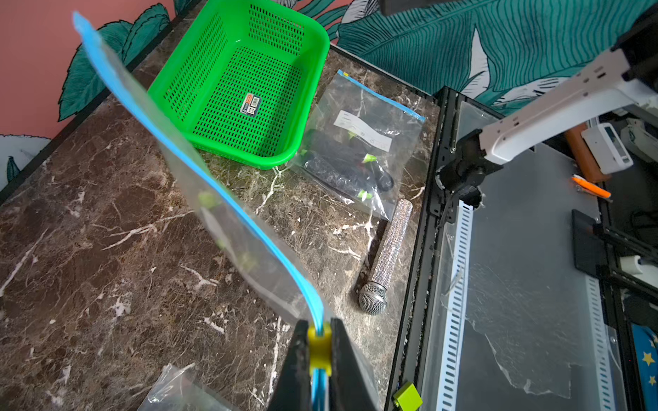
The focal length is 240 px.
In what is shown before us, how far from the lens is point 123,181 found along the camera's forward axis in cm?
42.3

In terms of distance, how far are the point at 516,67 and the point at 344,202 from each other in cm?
57.6

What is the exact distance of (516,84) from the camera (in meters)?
0.661

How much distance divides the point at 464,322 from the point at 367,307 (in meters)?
0.233

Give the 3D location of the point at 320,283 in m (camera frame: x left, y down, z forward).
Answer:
(0.017, 0.138, 0.457)

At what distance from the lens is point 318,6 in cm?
64.9

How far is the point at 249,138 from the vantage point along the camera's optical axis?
50.7cm

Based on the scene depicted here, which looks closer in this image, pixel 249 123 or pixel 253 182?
pixel 253 182

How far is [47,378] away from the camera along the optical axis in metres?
0.326

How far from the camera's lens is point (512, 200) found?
64.9 cm

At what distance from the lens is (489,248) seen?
581 millimetres

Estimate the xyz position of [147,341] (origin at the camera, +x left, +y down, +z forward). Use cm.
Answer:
(28.0, 19.7, 36.6)

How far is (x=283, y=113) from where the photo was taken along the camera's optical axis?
0.550 meters

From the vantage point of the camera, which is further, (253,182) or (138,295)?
(253,182)

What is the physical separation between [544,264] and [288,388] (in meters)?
0.771

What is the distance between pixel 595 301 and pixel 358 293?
0.613 m

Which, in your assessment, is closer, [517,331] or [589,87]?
[589,87]

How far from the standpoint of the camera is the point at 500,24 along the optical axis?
562 millimetres

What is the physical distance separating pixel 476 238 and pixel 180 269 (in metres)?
0.633

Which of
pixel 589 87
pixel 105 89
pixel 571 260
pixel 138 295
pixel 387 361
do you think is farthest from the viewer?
pixel 571 260

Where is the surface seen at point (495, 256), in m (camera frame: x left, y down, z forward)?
(-0.391, 0.112, 0.578)

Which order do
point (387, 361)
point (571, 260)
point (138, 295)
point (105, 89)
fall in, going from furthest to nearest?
point (571, 260) > point (105, 89) > point (387, 361) > point (138, 295)

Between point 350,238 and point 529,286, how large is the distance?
17.48 inches
